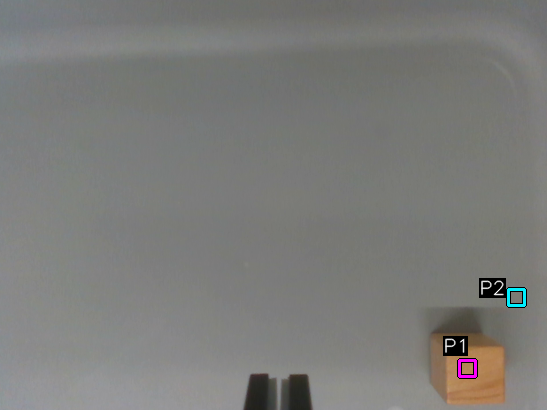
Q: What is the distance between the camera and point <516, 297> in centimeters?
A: 44.7 centimeters
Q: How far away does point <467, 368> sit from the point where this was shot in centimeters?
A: 40.5 centimeters
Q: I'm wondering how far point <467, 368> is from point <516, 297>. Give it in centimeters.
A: 8.4 centimeters
